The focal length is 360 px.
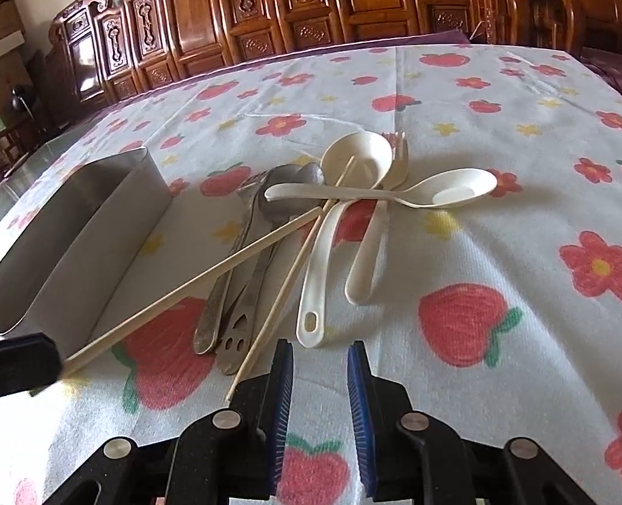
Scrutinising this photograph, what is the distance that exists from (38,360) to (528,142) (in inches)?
14.22

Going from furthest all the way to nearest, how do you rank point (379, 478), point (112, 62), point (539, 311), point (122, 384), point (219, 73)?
point (112, 62) → point (219, 73) → point (122, 384) → point (539, 311) → point (379, 478)

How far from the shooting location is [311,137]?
33.9cm

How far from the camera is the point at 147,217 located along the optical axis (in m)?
0.282

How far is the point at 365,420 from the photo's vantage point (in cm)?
8.1

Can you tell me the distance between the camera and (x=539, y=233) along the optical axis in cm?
19.0

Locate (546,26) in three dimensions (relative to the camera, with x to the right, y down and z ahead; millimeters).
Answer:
(564, -558, 596)

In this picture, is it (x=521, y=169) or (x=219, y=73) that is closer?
(x=521, y=169)

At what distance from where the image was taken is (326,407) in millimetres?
151

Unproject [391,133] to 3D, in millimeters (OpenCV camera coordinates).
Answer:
(74, -111, 313)

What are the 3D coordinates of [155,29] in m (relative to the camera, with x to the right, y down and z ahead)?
(-0.671, -0.963, 1.217)

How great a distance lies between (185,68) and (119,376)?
1.451 metres

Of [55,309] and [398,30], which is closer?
[55,309]

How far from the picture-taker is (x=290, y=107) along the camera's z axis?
1.360 feet

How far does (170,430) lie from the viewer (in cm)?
15.6

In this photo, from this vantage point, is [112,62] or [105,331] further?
[112,62]

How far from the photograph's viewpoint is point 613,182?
8.01 inches

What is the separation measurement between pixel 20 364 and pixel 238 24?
1.395 m

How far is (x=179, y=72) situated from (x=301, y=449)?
1545mm

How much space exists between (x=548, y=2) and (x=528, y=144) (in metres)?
0.658

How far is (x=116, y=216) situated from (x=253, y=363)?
164mm

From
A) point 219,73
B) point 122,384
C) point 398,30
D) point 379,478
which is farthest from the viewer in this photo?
point 219,73

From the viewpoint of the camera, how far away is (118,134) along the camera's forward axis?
22.26 inches
